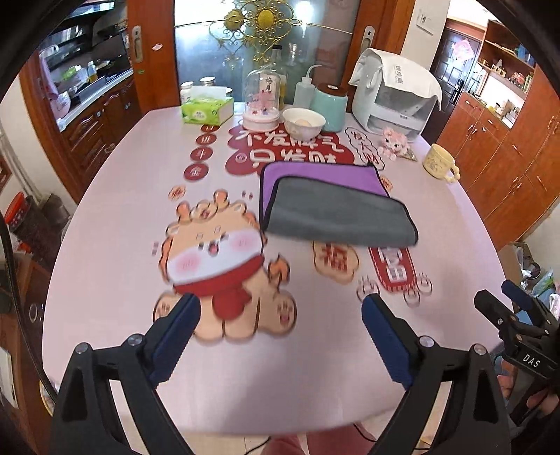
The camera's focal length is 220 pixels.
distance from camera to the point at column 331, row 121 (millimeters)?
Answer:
543 mm
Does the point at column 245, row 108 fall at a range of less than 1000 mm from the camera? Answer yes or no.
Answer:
Yes
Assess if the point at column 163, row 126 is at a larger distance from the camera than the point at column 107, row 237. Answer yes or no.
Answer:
Yes
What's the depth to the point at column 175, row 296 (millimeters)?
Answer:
286 mm
